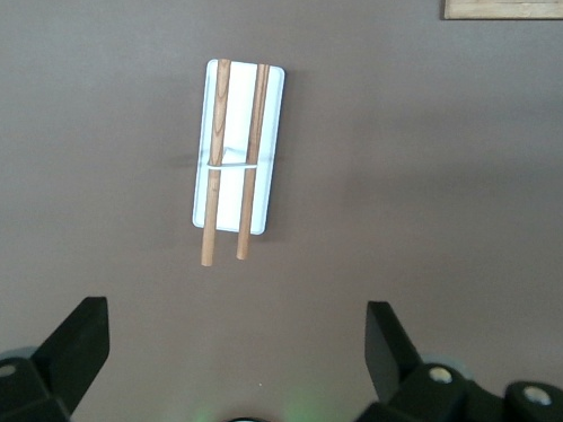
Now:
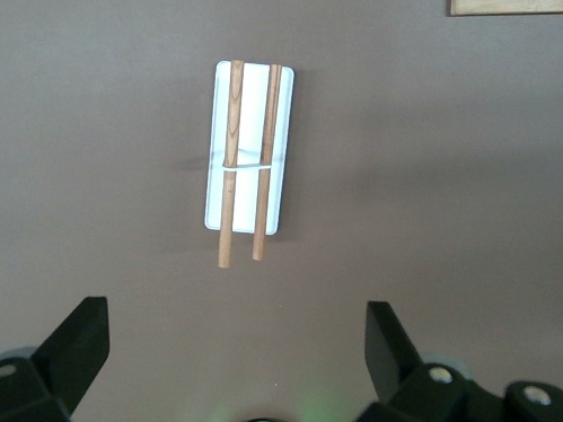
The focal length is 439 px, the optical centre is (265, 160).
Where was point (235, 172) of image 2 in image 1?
[219, 170]
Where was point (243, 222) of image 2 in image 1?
[227, 221]
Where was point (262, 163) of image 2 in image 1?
[248, 162]
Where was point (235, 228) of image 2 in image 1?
[219, 226]
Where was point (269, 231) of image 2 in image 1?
[254, 231]
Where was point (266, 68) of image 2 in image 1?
[254, 67]
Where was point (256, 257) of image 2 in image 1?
[240, 257]
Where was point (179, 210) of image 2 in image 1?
[168, 207]
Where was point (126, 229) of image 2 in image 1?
[115, 224]
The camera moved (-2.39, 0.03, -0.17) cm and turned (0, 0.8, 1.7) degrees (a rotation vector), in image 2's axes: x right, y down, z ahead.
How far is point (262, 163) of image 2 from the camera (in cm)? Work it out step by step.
Same point in image 1: (248, 162)
Lens distortion: small
Without the rotation = (248, 162) rotated by (0, -0.8, -1.7) degrees = (242, 163)
Shift in x = 242 - 262 = -20 px
Pixels from centre = 242 - 265 = -23 px
Depth = (focal length * move right - pixels from centre * move ahead) / shift = (439 * (-2.39) - (-23) * (-0.17)) / (-20) = (-1049.21 - 3.91) / (-20) = -1053.12 / (-20) = 52.7 cm
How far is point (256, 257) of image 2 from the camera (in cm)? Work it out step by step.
Same point in image 1: (240, 257)
Lens distortion: small
Without the rotation = (240, 257) rotated by (0, -0.8, -1.7) degrees = (237, 258)
Shift in x = 237 - 256 = -19 px
Pixels from centre = 237 - 265 = -28 px
Depth = (focal length * move right - pixels from centre * move ahead) / shift = (439 * (-2.39) - (-28) * (-0.17)) / (-19) = (-1049.21 - 4.76) / (-19) = -1053.97 / (-19) = 55.5 cm
